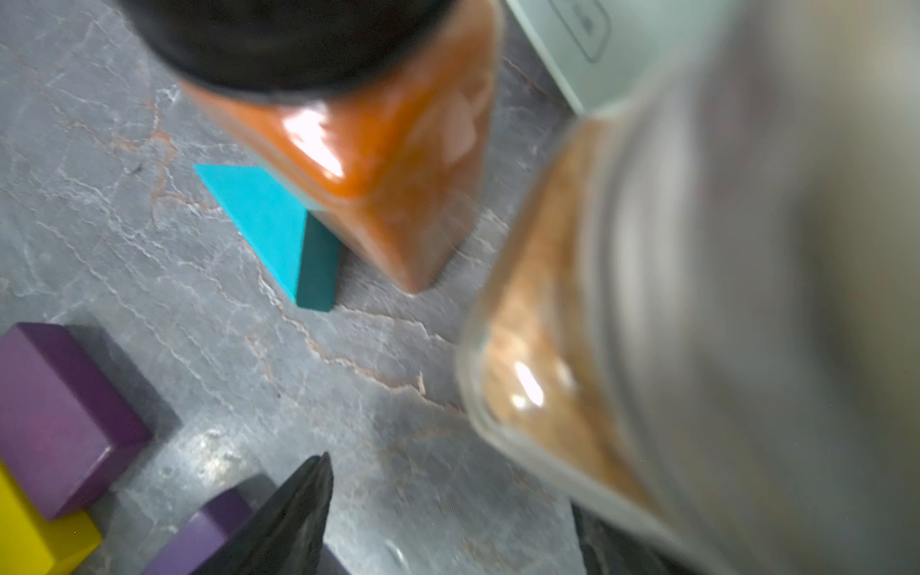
The side offset from the fingertips to the purple brick at (74,434) works out to 125 mm left.
The gripper's remaining advance to be level with the purple brick at (74,434) is 11 mm.
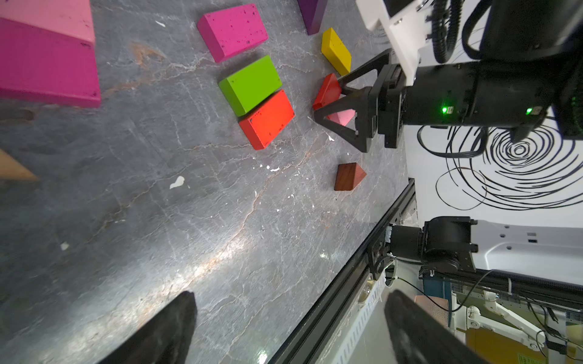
The side offset from the fingertips to the green block works out to 35 mm left.
The gripper's remaining advance to be level with the green block is 135 mm.
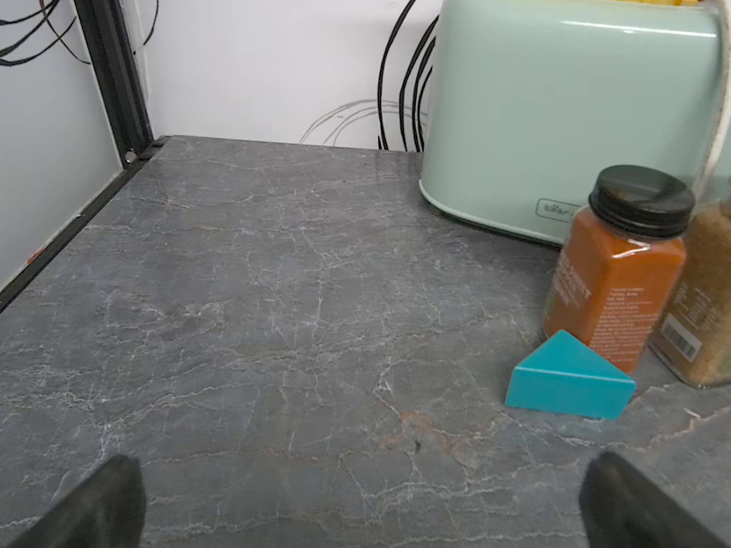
The side offset from the fingertips to the teal triangle works out to 103 mm right.
The gripper's remaining advance to be level with the teal triangle is 110 mm.
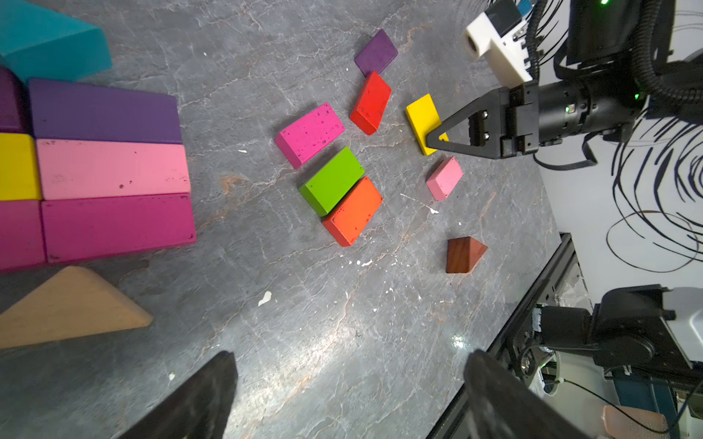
The side offset from the fingertips to the green block at (330,183) works out to 15 mm left.
The gripper's remaining advance to be level with the green block at (330,183) is 138 mm.
